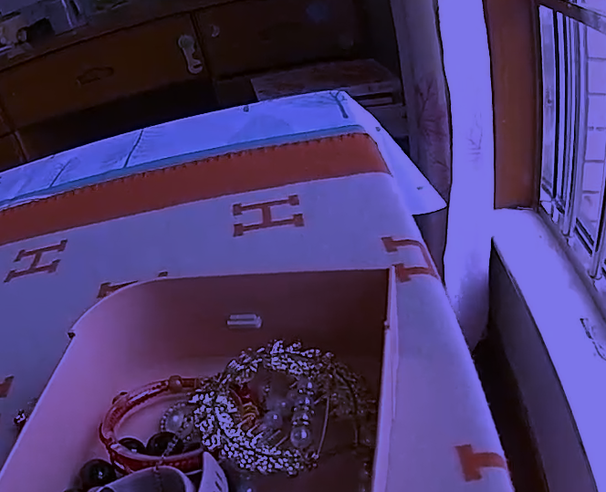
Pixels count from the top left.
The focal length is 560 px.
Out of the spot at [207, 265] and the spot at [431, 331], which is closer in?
spot at [431, 331]
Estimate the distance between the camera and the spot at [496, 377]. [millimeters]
993
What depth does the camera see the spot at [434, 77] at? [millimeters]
728
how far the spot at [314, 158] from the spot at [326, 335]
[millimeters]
227
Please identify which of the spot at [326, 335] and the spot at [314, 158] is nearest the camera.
spot at [326, 335]
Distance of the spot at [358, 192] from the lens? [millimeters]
380
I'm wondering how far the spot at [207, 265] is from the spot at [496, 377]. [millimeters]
815
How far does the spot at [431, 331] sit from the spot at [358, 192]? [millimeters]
146
